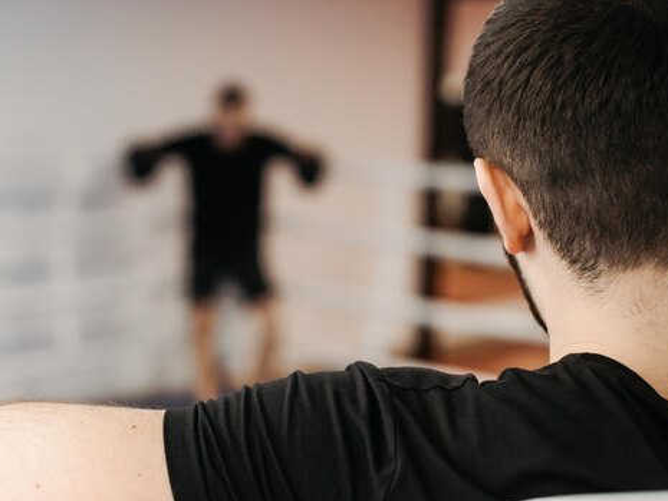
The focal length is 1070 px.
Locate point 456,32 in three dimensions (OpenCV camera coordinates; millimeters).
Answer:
(667, -1194, 5812)

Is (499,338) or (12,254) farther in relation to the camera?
(499,338)

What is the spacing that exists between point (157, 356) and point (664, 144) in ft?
13.4

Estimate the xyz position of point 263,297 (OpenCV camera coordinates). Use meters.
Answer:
(-0.27, 0.18, 4.15)

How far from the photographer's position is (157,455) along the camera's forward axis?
2.08ft

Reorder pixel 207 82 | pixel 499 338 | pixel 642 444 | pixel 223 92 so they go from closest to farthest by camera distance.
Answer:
pixel 642 444 < pixel 223 92 < pixel 207 82 < pixel 499 338

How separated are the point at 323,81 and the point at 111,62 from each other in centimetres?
123

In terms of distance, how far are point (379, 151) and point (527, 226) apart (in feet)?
16.2

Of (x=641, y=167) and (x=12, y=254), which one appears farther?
(x=12, y=254)

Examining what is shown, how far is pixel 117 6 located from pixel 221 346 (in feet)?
5.14

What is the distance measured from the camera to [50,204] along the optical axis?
13.7 feet

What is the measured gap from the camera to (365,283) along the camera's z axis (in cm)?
561

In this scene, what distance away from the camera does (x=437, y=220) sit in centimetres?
595

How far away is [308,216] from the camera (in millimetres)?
5233

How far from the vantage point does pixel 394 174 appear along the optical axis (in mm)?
3915

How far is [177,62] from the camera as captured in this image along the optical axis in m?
4.65

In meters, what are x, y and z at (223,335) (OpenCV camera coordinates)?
(-0.50, 0.39, 4.87)

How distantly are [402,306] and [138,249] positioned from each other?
1.17m

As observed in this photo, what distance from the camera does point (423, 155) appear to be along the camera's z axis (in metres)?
5.86

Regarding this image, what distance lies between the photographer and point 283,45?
5.07m

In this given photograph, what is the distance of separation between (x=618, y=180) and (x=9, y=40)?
12.4 feet

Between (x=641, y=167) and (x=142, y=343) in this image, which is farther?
(x=142, y=343)

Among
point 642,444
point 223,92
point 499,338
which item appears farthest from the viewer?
point 499,338
